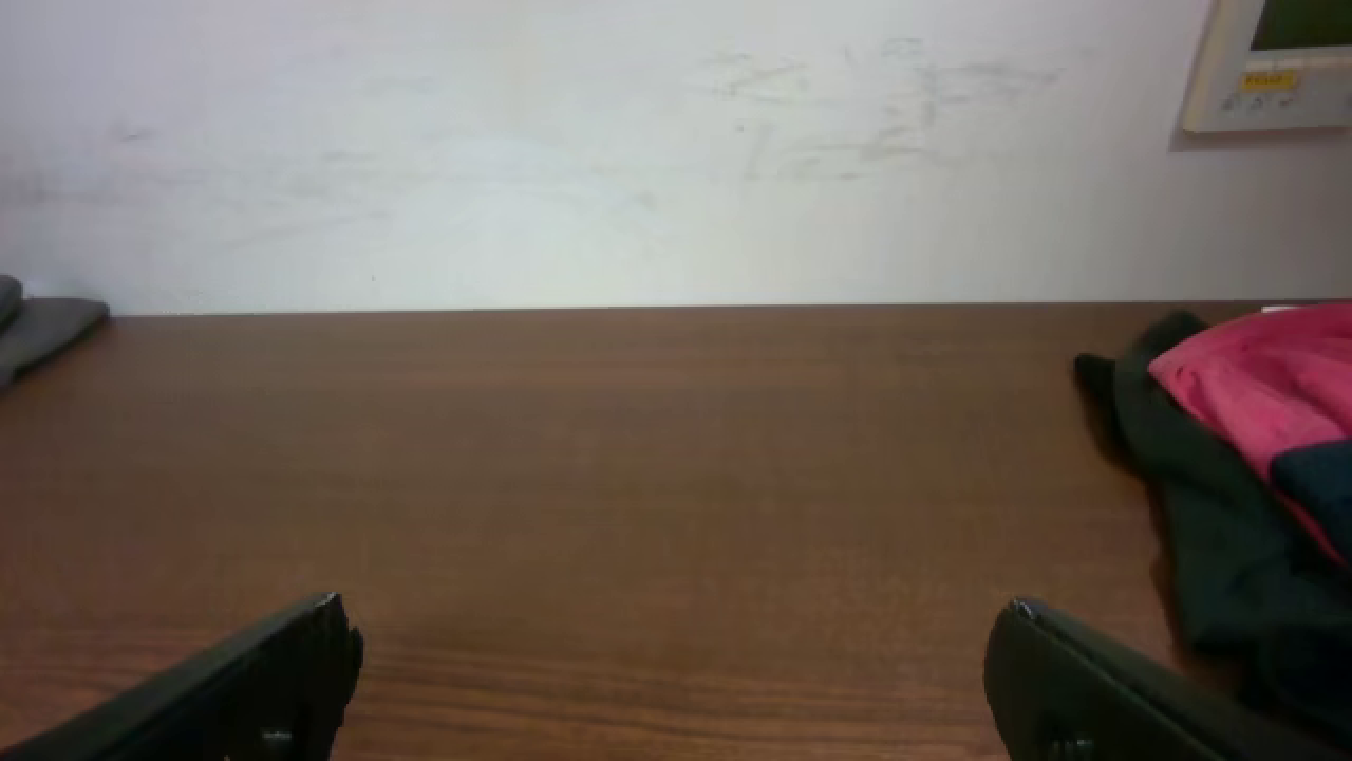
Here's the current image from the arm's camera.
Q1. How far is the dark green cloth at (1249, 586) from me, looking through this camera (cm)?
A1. 29.8 centimetres

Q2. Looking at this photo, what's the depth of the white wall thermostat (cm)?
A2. 49.0 centimetres

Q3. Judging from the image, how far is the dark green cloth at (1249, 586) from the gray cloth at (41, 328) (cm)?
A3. 89.7 centimetres

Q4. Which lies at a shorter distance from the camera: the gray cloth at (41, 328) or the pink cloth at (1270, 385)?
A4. the pink cloth

